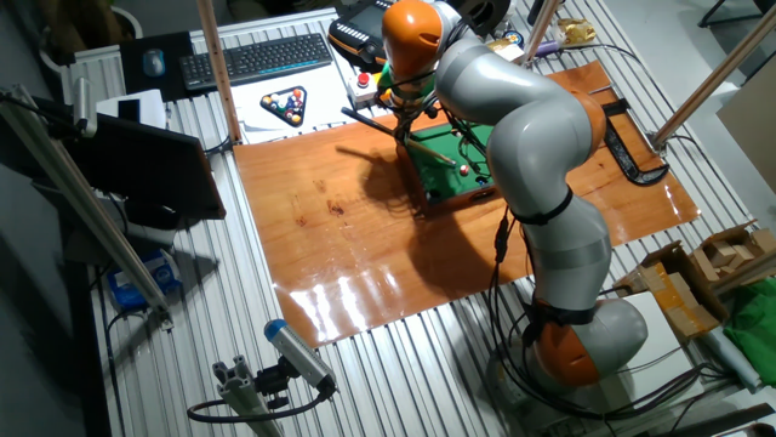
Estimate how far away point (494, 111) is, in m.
0.992
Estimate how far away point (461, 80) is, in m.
0.988
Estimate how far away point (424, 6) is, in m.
1.108
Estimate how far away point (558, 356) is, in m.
0.952
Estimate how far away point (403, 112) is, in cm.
132.9
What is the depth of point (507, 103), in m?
0.978
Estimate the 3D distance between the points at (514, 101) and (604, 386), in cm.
52.6
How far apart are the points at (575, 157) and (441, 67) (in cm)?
30.2
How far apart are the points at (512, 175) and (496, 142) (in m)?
0.060
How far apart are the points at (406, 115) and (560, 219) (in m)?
0.556
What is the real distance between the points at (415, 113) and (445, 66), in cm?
32.3
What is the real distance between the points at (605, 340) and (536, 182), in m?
0.312
